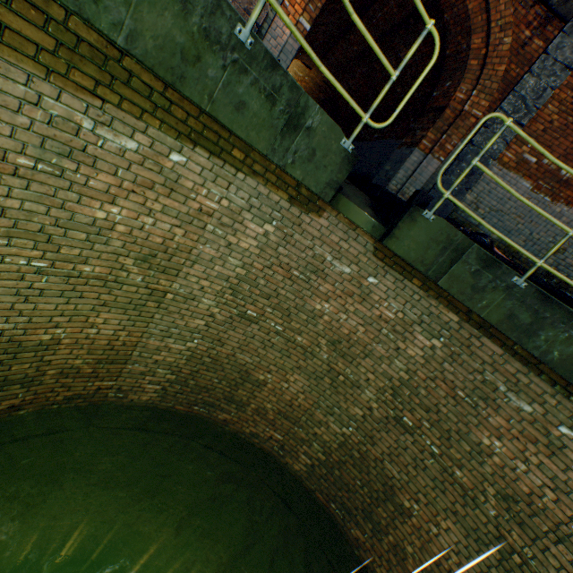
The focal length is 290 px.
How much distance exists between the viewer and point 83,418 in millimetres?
4453

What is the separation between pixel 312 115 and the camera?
2893mm

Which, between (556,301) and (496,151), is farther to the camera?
(496,151)

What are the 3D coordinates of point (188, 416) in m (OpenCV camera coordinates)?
(-1.80, 2.39, 5.25)

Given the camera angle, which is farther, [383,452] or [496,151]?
[496,151]

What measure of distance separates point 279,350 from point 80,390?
2.94 metres

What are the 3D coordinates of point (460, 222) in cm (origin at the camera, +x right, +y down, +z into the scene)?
(412, -151, 677)

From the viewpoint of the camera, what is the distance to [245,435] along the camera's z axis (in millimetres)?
5500

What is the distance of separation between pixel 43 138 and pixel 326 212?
2940 mm

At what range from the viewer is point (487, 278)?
379cm

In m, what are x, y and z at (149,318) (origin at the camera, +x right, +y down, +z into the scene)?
(-1.86, 0.43, 3.91)

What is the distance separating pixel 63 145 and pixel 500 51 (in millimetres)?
7875

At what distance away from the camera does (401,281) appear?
4.33 metres

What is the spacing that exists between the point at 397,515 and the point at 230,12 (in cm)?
666

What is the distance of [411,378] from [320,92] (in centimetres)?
1893

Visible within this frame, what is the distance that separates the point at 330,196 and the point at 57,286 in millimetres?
3134

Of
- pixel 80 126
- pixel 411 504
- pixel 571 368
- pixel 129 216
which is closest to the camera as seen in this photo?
pixel 80 126

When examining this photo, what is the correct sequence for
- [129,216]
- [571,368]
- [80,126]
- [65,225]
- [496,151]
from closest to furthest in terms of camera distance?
[80,126], [65,225], [129,216], [571,368], [496,151]

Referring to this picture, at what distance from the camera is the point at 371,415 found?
4.88 metres

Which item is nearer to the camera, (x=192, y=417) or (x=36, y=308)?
(x=36, y=308)

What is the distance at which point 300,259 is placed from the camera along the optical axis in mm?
4156

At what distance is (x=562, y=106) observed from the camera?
5930 mm

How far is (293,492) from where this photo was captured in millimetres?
5562
